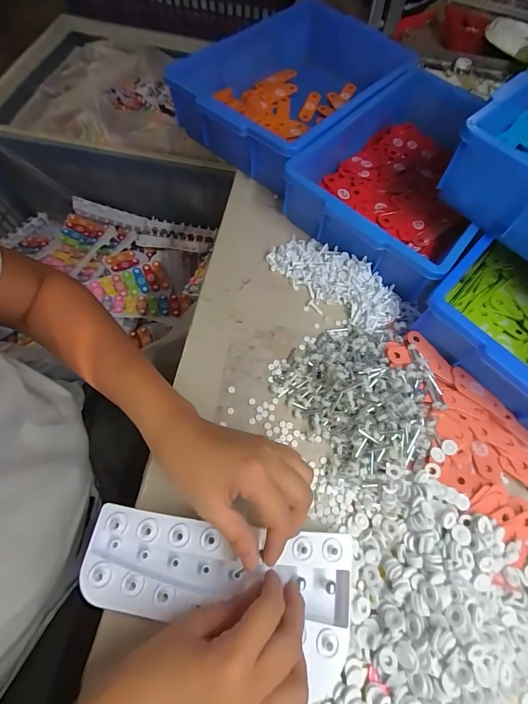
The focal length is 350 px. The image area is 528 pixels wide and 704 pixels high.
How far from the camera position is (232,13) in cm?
105.1

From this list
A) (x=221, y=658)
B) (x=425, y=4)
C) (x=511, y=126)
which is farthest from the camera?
(x=425, y=4)

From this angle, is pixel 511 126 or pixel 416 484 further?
pixel 511 126

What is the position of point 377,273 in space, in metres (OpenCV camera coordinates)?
(0.158, -0.111, 0.452)

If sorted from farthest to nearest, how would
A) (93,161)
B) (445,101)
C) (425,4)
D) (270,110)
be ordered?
(93,161)
(425,4)
(270,110)
(445,101)

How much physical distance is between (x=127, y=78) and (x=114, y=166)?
455 millimetres

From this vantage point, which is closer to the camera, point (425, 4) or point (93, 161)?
point (425, 4)

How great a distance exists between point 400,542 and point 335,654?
105 mm

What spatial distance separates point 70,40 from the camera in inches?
46.15

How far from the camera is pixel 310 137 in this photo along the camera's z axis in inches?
16.91

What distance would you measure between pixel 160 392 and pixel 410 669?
32.1cm

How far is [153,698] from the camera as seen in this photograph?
0.240m

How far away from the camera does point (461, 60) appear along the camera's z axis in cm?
66.5

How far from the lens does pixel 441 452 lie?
0.372 meters

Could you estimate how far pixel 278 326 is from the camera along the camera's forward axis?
1.469 ft

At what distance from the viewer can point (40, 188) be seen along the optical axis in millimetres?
1072

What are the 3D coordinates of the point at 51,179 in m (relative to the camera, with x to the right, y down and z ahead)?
(-0.608, -0.518, 1.042)

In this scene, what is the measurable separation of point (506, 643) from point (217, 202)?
1.035 metres

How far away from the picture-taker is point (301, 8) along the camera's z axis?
0.564 metres

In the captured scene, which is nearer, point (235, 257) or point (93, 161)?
point (235, 257)

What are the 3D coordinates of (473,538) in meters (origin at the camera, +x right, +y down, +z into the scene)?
(0.204, 0.175, 0.332)

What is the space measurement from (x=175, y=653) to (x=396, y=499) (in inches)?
8.92

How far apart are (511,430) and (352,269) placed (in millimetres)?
271
